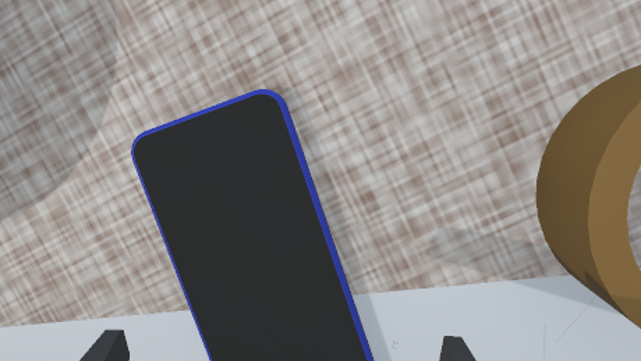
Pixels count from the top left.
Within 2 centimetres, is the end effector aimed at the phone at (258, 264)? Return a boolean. False
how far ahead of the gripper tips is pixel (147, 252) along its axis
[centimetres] Pixel (147, 252) is 8.3 centimetres ahead.
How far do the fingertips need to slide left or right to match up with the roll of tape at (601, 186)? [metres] Estimate: 0.095 metres right.
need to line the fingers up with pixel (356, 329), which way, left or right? Pretty sure it's right.
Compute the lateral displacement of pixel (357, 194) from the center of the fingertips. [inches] 1.0 inches right, roughly.
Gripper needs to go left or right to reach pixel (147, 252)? The answer is left.
